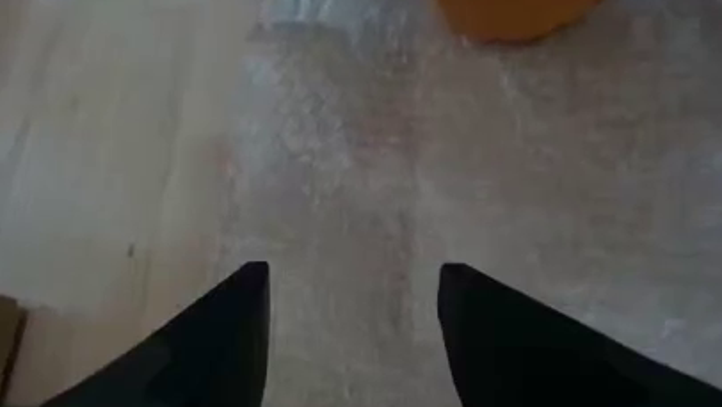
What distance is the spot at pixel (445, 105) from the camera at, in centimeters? 24.1 cm
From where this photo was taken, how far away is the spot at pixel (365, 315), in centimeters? 22.1 cm
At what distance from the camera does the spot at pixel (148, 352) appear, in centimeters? 6.8 cm
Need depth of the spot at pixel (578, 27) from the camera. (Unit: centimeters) 23.1 cm
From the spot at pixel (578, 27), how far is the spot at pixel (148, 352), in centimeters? 21.5 cm
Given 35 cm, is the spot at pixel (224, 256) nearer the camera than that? Yes
